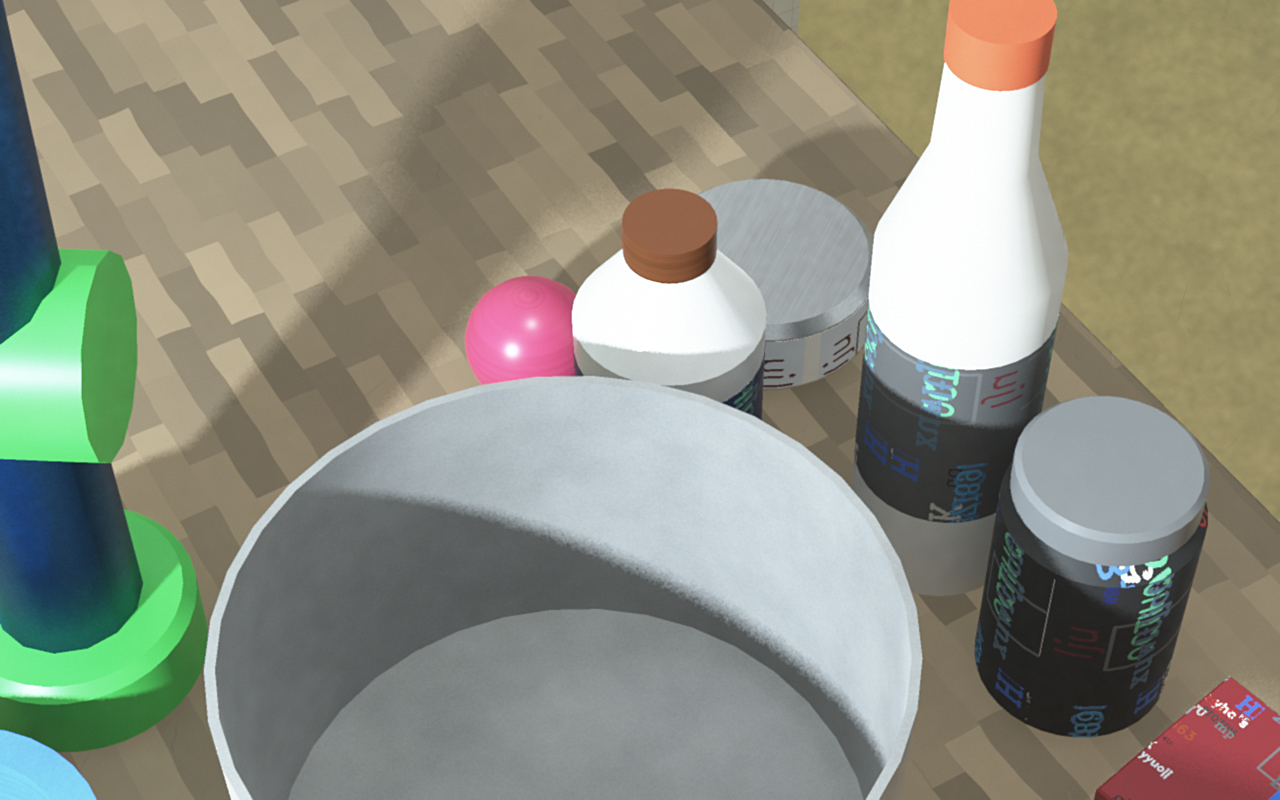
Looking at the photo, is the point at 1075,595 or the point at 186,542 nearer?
the point at 1075,595

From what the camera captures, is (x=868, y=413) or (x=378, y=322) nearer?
(x=868, y=413)

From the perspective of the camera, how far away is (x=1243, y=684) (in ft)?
2.599

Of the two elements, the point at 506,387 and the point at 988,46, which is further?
the point at 506,387

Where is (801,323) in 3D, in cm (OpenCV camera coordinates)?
(5.8, -2.8, 85.7)

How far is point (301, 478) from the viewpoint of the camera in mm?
705

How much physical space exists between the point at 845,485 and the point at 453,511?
0.441 feet

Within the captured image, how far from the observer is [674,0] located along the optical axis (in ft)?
3.397

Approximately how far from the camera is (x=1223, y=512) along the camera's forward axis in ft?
2.761

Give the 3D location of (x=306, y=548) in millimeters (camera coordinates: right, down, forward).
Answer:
(-101, 45, 721)

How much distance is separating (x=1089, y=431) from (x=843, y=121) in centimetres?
28.9

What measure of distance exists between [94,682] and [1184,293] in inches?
56.60

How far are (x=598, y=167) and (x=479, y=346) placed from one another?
0.466 ft

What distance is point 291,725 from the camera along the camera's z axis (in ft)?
2.461

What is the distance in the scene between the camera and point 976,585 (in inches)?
32.20

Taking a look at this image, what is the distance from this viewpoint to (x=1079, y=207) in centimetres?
210.1

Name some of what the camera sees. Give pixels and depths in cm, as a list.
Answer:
- bottle (962, 302): 71.3 cm
- jar (1091, 565): 71.2 cm

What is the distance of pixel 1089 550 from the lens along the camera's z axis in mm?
705
